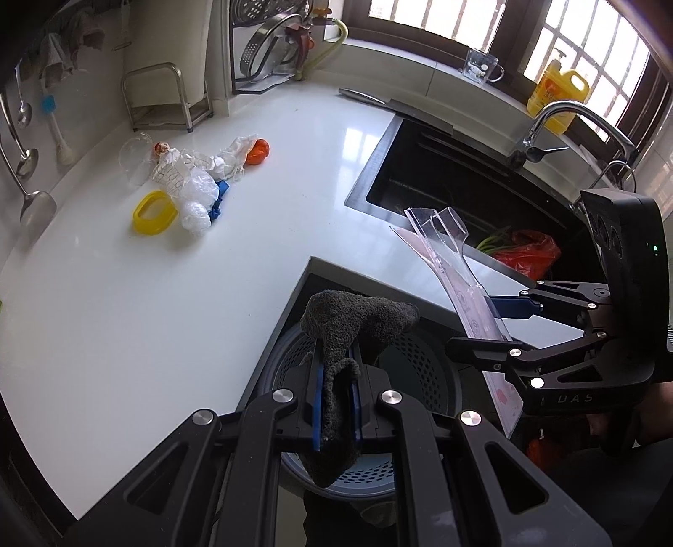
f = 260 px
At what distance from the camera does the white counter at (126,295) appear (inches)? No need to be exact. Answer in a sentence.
The white counter at (126,295) lies at roughly 9 inches from the camera.
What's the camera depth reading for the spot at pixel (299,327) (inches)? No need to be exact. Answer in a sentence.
The spot at pixel (299,327) sits 12 inches from the camera.
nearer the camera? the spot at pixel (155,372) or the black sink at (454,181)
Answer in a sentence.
Out of the spot at pixel (155,372) and the black sink at (454,181), closest to the camera is the spot at pixel (155,372).
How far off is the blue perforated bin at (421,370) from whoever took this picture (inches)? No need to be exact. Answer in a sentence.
The blue perforated bin at (421,370) has a depth from the camera of 15 inches.
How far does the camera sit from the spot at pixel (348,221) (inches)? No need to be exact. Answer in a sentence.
The spot at pixel (348,221) is at a depth of 13 inches.
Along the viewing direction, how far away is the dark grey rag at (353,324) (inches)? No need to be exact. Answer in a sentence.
From the viewpoint of this photo, the dark grey rag at (353,324) is 4 inches away.
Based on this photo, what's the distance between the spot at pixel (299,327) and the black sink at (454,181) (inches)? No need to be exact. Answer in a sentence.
The black sink at (454,181) lies at a distance from the spot at pixel (299,327) of about 22 inches.
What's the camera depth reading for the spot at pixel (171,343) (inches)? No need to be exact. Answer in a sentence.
In camera coordinates, the spot at pixel (171,343) has a depth of 9 inches.
